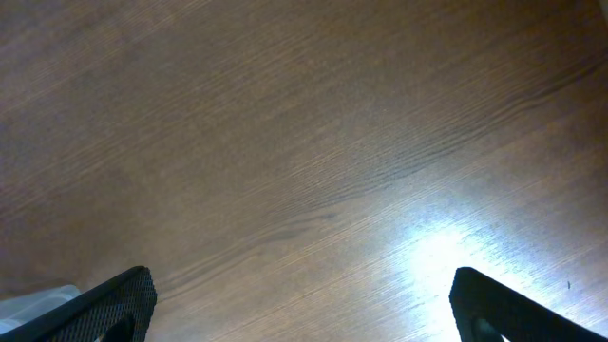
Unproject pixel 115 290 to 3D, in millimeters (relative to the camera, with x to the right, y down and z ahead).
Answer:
(-46, 30, 76)

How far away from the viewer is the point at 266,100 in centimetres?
34.7

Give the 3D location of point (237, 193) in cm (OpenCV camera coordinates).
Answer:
(-7.4, 2.7, 35.6)

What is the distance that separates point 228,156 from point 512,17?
0.36 metres

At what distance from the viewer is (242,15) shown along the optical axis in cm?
33.6

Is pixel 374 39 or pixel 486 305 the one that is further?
pixel 374 39

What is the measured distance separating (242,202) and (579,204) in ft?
1.34

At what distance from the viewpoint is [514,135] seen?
360 millimetres

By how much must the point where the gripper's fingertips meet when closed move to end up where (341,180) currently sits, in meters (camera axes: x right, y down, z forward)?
(0.047, -0.022, 0.264)

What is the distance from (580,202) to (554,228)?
44mm

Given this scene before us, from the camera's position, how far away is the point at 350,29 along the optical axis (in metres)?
0.34

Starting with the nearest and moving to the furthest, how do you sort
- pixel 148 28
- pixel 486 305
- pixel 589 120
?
1. pixel 486 305
2. pixel 148 28
3. pixel 589 120

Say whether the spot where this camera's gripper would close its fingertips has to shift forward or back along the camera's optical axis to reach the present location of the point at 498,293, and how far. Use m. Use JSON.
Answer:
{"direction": "back", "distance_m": 0.020}

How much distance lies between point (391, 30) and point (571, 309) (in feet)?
1.35

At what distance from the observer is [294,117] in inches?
13.77

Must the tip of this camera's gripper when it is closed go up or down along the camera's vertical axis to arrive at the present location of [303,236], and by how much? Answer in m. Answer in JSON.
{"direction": "down", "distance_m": 0.043}

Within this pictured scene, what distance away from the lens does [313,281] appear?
0.37 metres

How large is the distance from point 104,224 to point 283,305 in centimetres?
23.1

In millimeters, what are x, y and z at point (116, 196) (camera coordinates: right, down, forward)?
(-213, 30, 352)

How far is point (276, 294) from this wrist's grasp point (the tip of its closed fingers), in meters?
0.30

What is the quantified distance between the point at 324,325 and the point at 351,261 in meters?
0.09

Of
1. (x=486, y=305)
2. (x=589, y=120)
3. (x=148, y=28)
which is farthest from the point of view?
(x=589, y=120)

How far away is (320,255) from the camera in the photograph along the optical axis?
0.37 metres

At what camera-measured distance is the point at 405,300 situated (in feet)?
1.24

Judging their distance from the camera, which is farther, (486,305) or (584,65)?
(584,65)

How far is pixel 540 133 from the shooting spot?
361 millimetres
